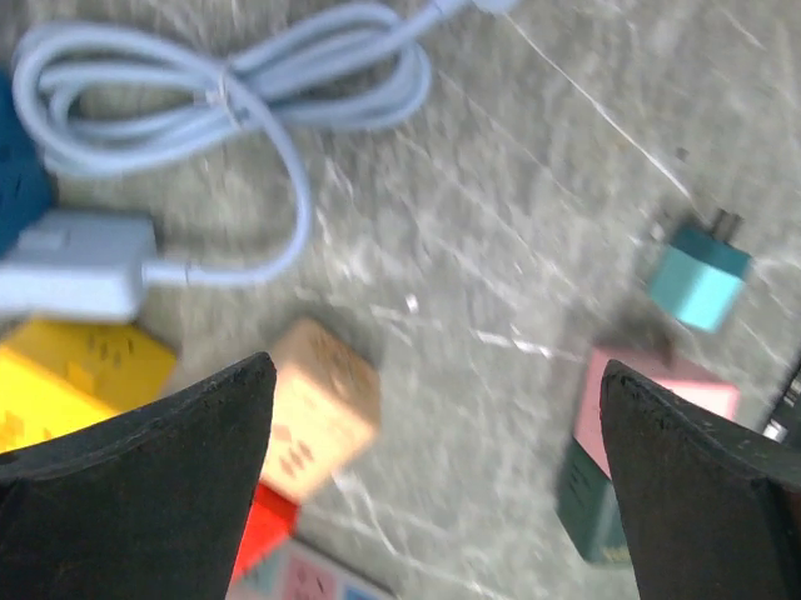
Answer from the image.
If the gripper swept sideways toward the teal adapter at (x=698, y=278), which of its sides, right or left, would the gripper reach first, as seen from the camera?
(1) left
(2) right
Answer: (1)
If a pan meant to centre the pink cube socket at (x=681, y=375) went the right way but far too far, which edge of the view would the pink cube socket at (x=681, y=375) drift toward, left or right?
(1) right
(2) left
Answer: (2)
